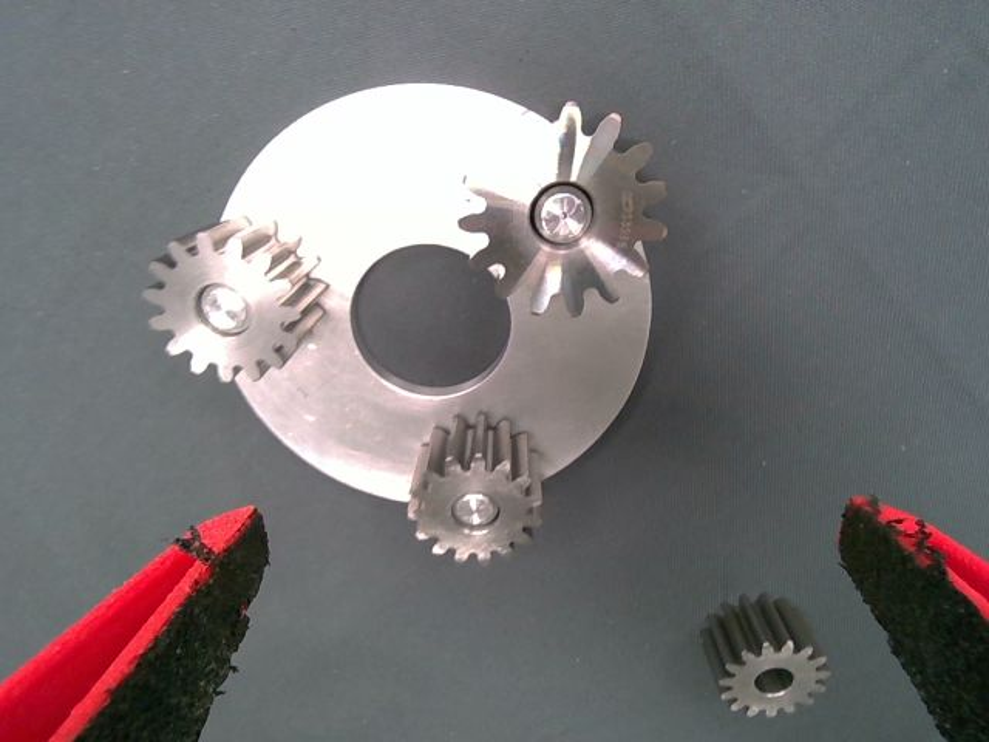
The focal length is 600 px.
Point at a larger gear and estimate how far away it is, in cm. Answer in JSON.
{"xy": [475, 501], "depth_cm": 18.2}
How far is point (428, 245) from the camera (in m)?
0.179
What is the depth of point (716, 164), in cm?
16.9
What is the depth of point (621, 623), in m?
0.250
